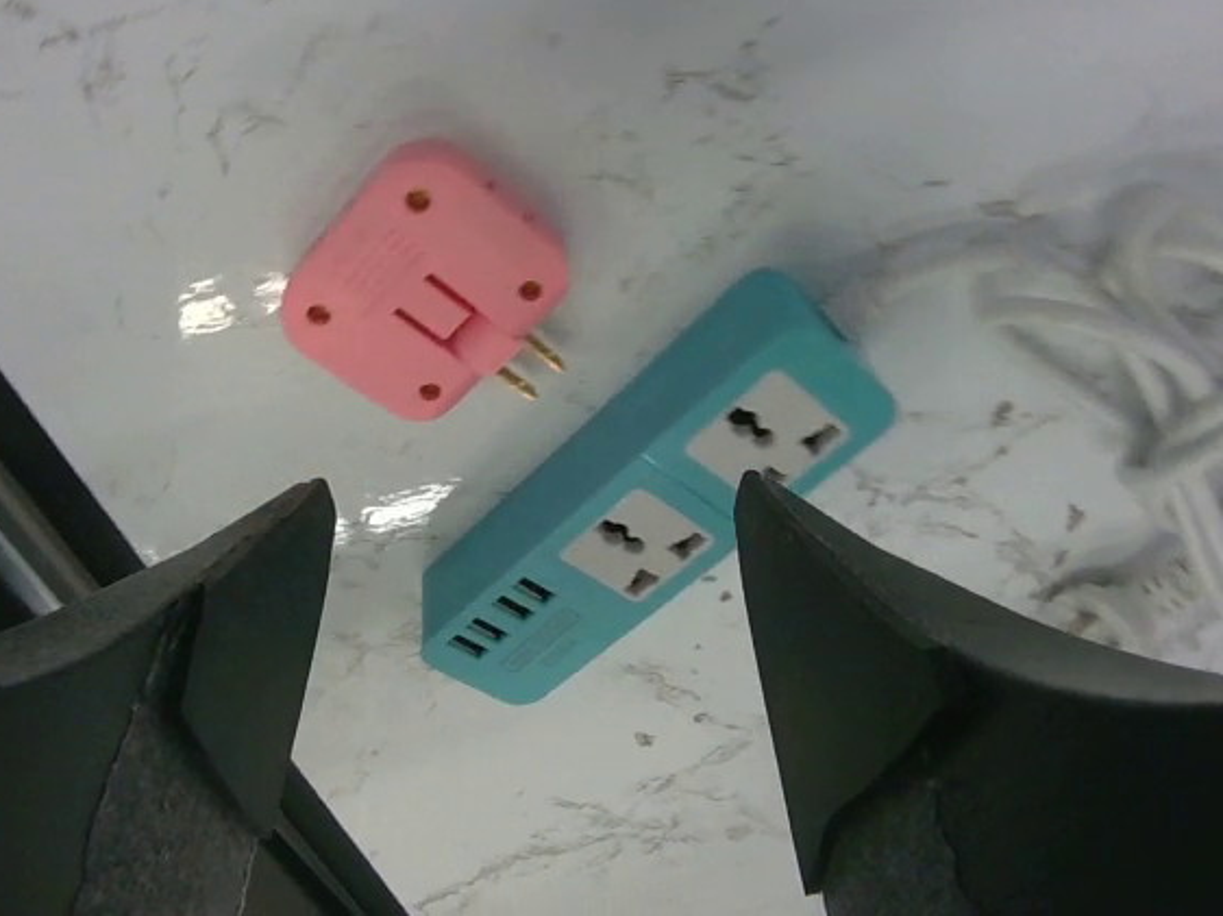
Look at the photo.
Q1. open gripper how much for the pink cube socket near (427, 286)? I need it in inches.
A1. Roughly 2.2 inches.

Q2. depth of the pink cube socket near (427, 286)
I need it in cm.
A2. It's 21.3 centimetres away.

